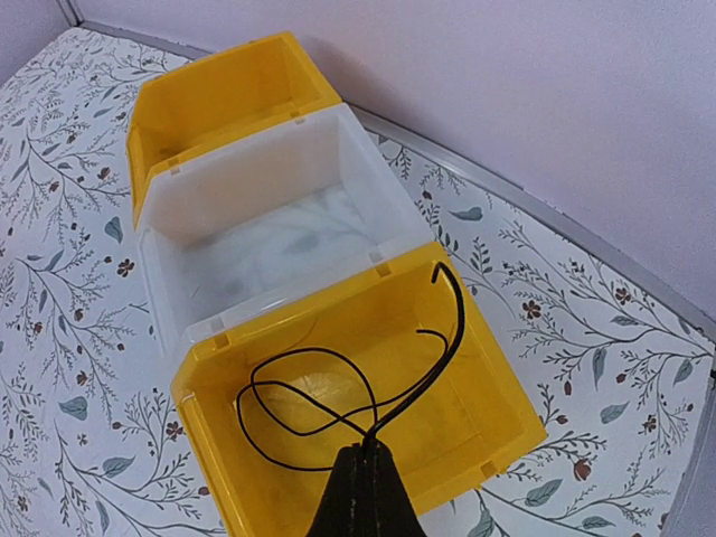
How far away from the viewer does point [550, 309] sit? No need to be exact.

27 cm

How far away from the viewer does point [412, 442] sit? No need to be exact.

22 cm

How far away from the viewer does point [78, 364] sit? No need to be exact.

25 cm

How far away from the viewer does point [154, 298] sit? No need to be exact.

23 cm

How far away from the viewer does point [506, 399] sit? No need to be exact.

17 cm

